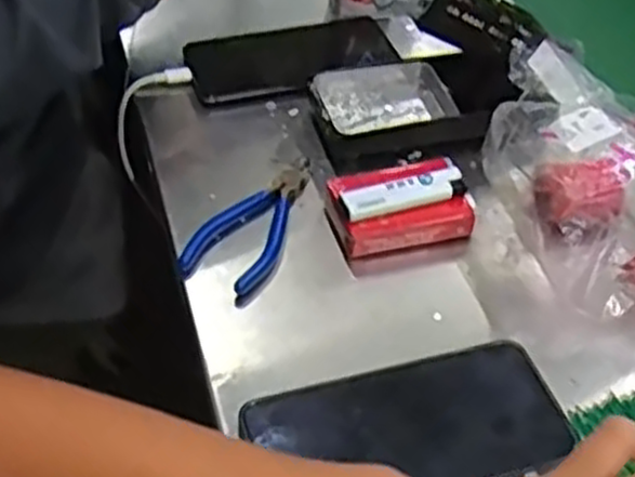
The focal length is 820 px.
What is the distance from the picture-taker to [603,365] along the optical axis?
1.561ft

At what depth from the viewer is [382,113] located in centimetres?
62.4

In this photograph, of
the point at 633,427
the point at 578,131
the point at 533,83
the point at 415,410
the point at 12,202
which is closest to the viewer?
the point at 633,427

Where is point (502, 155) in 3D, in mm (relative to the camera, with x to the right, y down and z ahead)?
(120, -54, 552)

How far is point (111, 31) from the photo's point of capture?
60.6 cm

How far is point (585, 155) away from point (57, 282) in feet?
1.52

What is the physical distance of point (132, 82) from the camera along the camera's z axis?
0.63 meters

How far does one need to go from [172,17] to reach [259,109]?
0.488ft

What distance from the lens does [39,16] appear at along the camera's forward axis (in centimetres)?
52.8

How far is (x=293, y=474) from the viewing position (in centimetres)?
30.6

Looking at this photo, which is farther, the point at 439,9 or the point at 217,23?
the point at 217,23

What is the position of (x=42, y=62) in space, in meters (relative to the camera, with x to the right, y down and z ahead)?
(-0.175, -0.112, 0.526)

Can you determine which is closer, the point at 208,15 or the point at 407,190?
the point at 407,190

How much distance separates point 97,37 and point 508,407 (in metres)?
0.36

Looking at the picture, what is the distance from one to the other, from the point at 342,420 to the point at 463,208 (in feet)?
0.56

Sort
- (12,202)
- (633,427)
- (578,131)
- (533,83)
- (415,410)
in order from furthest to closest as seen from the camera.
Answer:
1. (12,202)
2. (533,83)
3. (578,131)
4. (415,410)
5. (633,427)

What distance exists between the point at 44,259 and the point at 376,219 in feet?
1.16

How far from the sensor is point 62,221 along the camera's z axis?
2.362 feet

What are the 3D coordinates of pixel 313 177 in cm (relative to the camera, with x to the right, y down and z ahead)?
(-0.3, -4.1, 56.9)

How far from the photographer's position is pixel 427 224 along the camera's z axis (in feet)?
1.71

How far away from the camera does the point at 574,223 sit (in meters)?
0.47

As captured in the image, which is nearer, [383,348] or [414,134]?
[383,348]

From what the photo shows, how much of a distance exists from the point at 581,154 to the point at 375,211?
12.4cm
